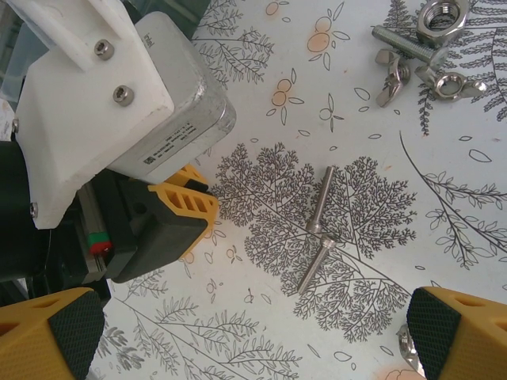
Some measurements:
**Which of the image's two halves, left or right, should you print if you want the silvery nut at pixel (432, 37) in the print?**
right

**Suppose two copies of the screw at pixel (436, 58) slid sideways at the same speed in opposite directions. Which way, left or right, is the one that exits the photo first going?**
right

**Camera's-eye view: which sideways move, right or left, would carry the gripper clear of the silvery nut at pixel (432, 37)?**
left

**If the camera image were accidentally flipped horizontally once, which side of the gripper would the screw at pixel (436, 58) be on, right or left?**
left

